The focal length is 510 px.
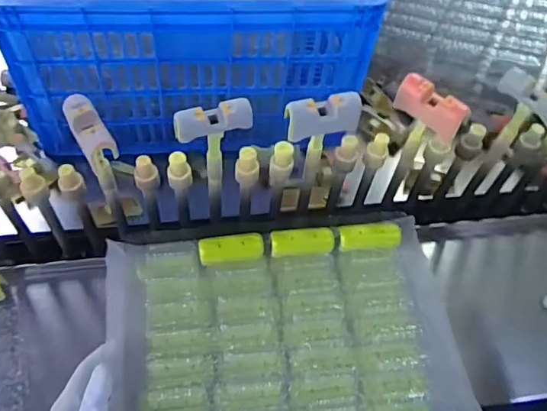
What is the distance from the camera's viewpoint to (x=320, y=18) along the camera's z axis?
624 mm

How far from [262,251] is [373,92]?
388mm

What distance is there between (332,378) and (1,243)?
42.7cm

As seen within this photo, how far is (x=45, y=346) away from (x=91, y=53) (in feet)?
1.203

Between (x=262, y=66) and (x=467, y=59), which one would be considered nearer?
(x=262, y=66)

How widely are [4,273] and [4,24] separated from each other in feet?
0.965

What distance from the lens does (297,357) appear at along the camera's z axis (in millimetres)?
577

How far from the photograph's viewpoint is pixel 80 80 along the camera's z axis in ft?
2.196

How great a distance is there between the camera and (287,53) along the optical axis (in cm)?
66.6

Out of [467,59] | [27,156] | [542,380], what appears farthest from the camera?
[467,59]

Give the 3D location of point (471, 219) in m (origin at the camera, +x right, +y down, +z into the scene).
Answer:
(0.283, 0.020, 0.740)

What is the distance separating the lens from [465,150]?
2.070 feet

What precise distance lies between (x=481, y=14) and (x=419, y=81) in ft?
1.359

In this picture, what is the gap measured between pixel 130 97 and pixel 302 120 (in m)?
0.313

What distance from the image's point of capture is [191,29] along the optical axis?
60.5 centimetres

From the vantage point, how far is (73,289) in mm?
652

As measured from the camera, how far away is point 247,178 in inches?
22.85

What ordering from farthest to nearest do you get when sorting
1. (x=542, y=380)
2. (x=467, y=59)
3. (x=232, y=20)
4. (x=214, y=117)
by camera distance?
(x=467, y=59)
(x=542, y=380)
(x=232, y=20)
(x=214, y=117)

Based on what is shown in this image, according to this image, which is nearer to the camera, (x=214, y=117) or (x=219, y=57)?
(x=214, y=117)

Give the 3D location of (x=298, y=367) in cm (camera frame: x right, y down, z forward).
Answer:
(2.8, 18.1, 57.4)

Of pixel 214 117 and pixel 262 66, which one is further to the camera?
pixel 262 66

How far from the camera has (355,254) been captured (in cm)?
64.4

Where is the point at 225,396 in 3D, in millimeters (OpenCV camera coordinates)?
(-51, 204, 542)
